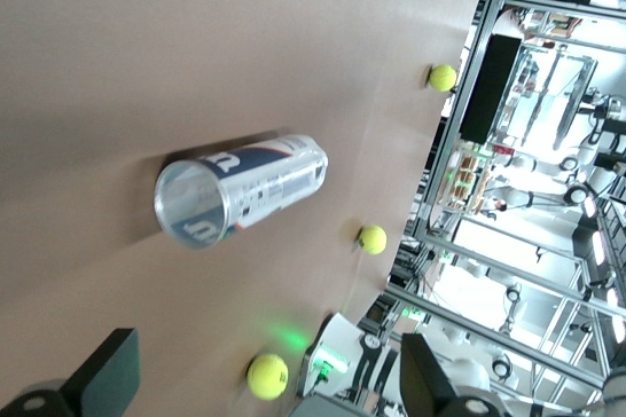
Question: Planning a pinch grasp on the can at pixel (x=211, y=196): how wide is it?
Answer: Maybe 6.9 cm.

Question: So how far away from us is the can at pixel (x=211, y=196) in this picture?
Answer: 36.2 cm, roughly.

